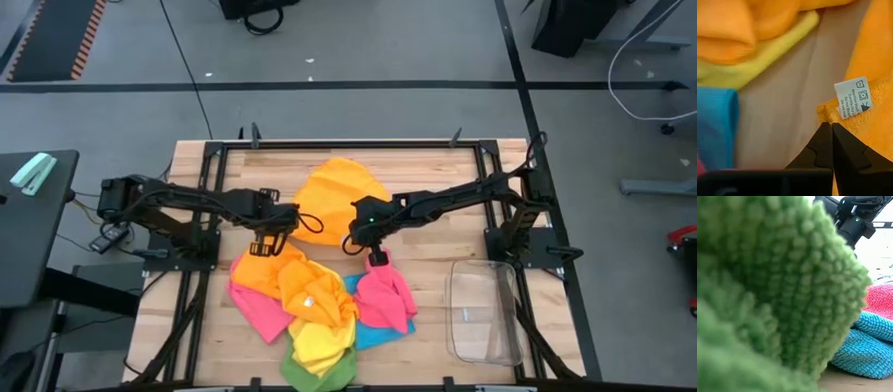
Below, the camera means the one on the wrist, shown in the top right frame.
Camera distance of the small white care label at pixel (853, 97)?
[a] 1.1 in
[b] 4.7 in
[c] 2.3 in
b
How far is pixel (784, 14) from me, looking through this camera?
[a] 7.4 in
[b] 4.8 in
a
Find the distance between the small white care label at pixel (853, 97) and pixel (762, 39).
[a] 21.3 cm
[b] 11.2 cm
b
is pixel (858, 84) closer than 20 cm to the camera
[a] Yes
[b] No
a
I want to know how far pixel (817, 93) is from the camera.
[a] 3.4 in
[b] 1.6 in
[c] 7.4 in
c
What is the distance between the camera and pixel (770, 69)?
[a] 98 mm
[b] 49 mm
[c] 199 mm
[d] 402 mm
c
